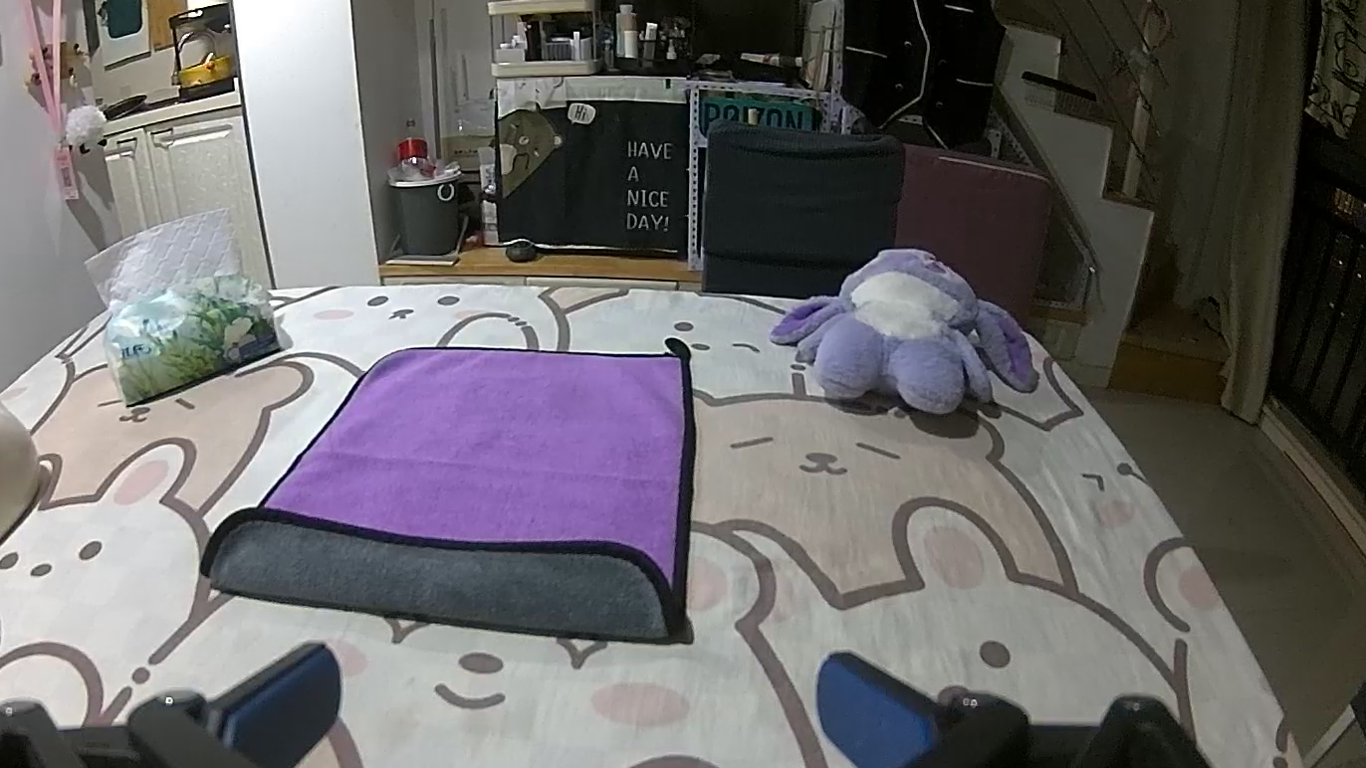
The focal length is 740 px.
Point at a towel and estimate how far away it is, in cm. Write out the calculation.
Pixel: (483, 486)
Edges: (275, 483), (693, 492)
Span in pixels = sqrt((693 - 275)^2 + (492 - 483)^2) = 418 px
Physical span ≈ 29.8 cm
Depth = focal length * physical span / span in pixels = 740 * 29.8 / 418 = 52.8 cm
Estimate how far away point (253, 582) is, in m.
0.418
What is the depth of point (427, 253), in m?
2.348
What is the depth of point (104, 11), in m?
2.201
